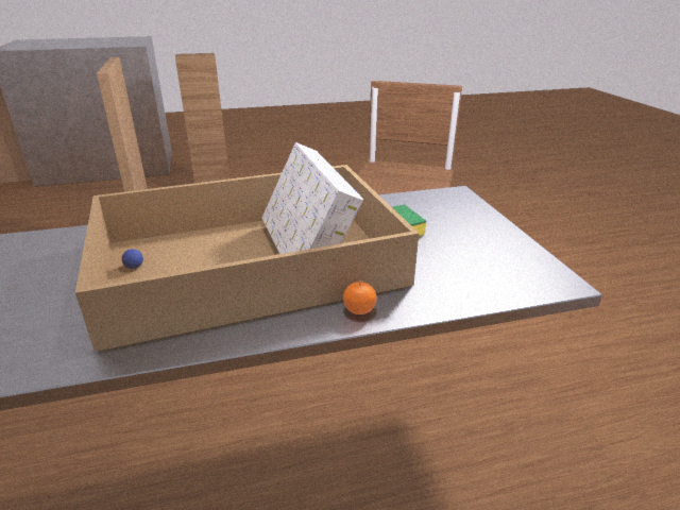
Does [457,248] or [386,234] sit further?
[457,248]

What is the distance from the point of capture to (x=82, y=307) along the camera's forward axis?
78.0cm

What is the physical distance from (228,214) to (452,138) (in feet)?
4.722

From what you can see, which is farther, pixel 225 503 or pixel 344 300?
pixel 225 503

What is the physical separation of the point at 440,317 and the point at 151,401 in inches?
48.52

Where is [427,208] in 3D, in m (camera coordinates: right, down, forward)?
(0.236, -0.124, 1.318)

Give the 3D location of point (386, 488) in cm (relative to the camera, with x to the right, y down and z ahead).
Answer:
(13.5, 68.0, 143.0)

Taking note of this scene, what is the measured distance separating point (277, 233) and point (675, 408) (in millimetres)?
1541

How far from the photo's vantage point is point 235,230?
47.32 inches

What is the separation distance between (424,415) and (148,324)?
1.113 metres

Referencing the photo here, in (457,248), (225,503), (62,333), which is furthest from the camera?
(225,503)

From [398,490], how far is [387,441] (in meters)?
0.171

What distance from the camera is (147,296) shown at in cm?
81.0

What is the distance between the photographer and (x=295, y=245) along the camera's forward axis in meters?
0.992

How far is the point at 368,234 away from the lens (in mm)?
1170

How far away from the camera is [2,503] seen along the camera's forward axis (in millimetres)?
1387

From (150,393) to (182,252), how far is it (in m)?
0.869

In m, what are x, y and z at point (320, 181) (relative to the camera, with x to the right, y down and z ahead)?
(-0.039, -0.146, 0.971)

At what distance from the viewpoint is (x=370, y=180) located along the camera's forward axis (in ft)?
7.452

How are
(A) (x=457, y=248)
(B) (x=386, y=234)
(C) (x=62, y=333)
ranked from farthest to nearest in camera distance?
(A) (x=457, y=248), (B) (x=386, y=234), (C) (x=62, y=333)

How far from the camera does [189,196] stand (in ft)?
3.781

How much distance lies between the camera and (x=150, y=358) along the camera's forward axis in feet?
2.662
